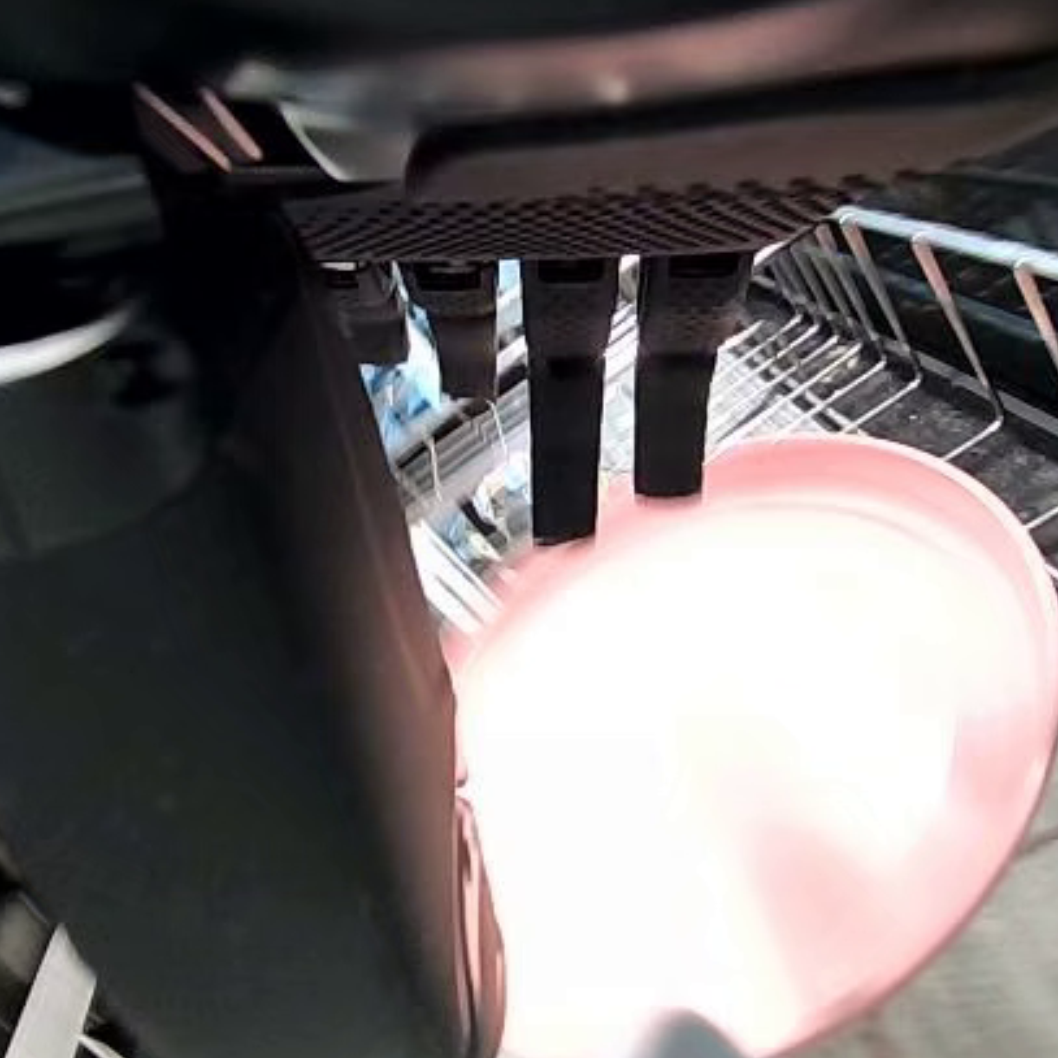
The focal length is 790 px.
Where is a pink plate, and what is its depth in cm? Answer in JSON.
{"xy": [762, 710], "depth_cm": 22.3}
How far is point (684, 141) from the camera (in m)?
0.054
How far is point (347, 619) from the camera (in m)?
0.061
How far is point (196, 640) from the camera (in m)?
0.052
